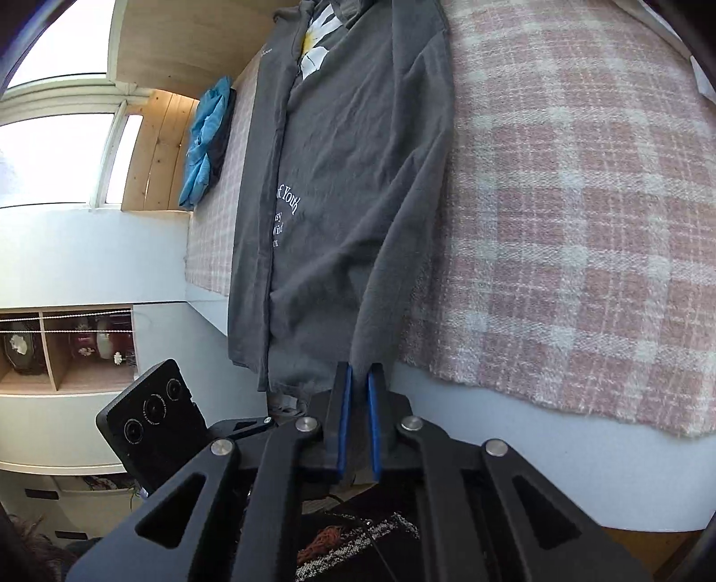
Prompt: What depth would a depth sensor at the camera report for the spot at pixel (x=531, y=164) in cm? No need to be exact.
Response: about 11 centimeters

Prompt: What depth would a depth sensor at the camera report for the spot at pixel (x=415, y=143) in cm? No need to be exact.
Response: about 16 centimeters

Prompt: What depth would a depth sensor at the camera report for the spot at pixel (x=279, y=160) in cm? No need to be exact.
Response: about 29 centimeters

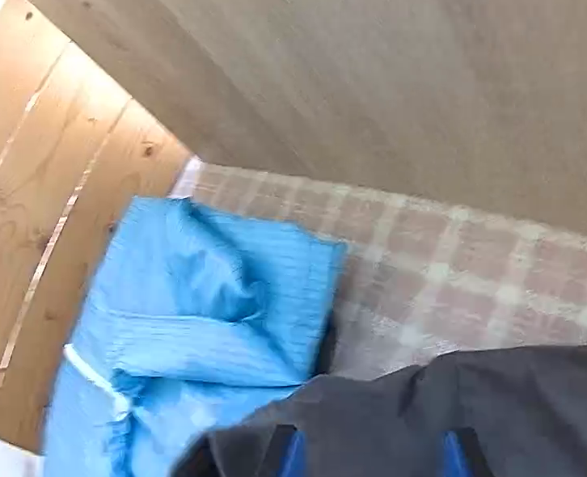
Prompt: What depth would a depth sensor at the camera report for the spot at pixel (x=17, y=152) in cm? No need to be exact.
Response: about 43 centimeters

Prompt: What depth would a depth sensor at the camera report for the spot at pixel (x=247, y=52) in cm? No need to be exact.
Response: about 27 centimeters

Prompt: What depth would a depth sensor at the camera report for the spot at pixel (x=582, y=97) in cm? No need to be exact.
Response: about 17 centimeters

